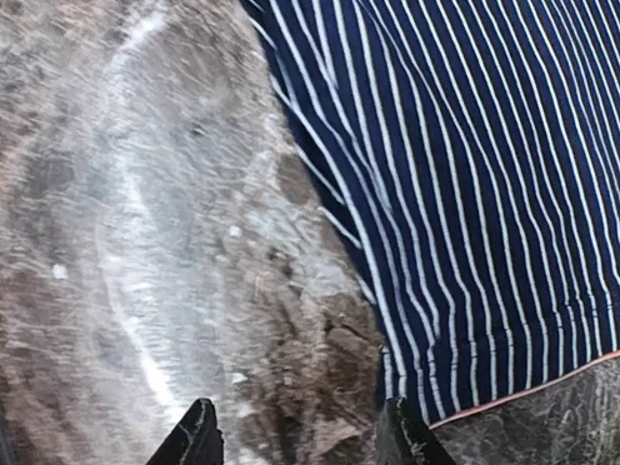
Prompt: What lateral and vertical jog brings the TCP onto the line toward the striped cloth at [471, 81]? I need it in cm. Say it as you would aloud.
Response: right by six centimetres, up by seven centimetres

Prompt: What is the depth value of the striped cloth at [471, 81]? I need it in cm. Say it as you would aloud.
Response: thirteen centimetres

